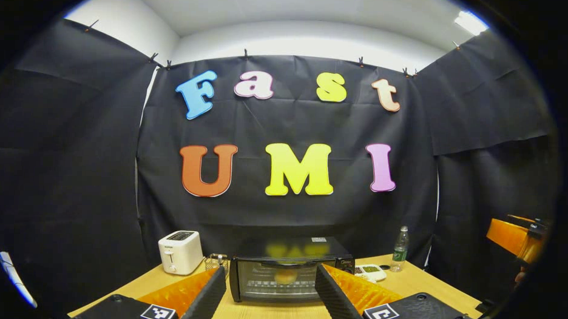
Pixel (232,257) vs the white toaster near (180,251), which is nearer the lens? Pixel (232,257), I think.
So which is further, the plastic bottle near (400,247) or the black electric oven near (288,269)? The plastic bottle.
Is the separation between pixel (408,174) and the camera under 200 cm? yes
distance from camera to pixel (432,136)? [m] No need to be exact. Depth: 0.96 m.
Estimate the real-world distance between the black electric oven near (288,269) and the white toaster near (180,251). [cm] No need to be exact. Estimated: 41 cm.
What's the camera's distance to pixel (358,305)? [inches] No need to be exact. Estimated at 3 in.
